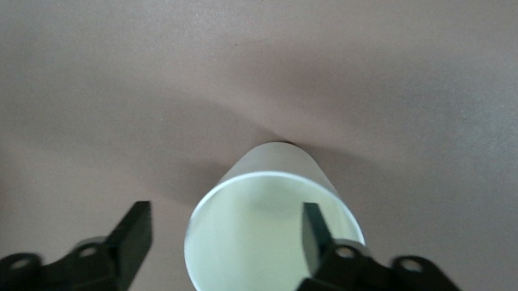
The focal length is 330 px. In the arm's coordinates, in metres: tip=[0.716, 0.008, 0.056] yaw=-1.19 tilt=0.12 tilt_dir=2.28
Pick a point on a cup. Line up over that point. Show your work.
Cup: pixel (245, 258)
Where the gripper would land: (241, 181)
Offset right in the image: about 0.007 m
Offset up in the image: about -0.028 m
Image right, in the arm's axes = (cos(yaw), sin(yaw)) = (cos(-1.19), sin(-1.19)) = (0.372, -0.928)
Image up, in the arm's axes = (-sin(yaw), cos(yaw)) = (0.928, 0.372)
Move = offset right * image right + offset up * image up = 0.007 * (0.372, -0.928) + (-0.028) * (0.928, 0.372) = (-0.023, -0.017) m
New position = tip + move = (0.716, 0.008) + (-0.023, -0.017) = (0.693, -0.009) m
Length of the move = sqrt((-0.023)^2 + (-0.017)^2) = 0.029 m
Lined up already (within 0.02 m)? 0.029 >= 0.02, so no
